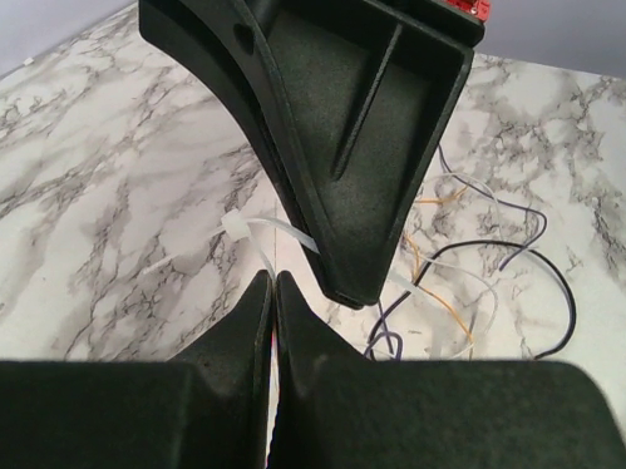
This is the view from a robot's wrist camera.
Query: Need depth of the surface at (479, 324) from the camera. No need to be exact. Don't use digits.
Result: Thirty-three centimetres
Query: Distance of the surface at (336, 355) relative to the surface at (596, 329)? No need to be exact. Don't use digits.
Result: Thirty-one centimetres
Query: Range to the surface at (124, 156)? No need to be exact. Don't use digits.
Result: Forty-six centimetres
